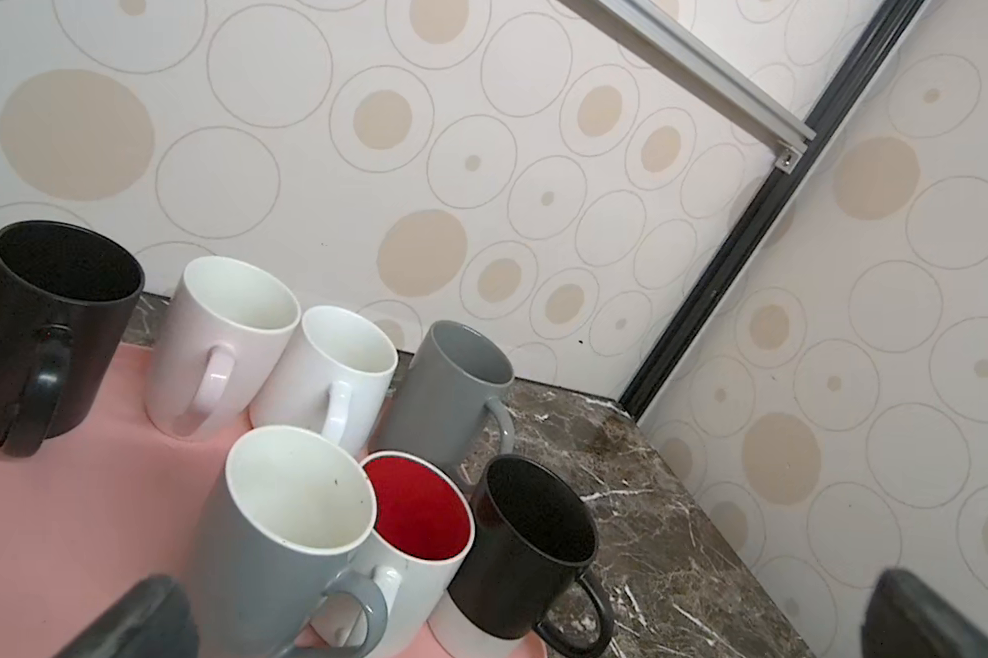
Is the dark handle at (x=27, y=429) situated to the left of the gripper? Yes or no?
yes
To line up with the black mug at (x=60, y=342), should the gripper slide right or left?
left
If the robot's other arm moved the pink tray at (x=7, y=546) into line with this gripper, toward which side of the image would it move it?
right
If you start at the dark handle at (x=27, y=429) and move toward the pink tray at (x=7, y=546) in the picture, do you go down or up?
down
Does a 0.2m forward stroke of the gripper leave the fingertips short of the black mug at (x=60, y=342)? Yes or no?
yes
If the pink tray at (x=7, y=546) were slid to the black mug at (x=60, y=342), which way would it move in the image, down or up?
up
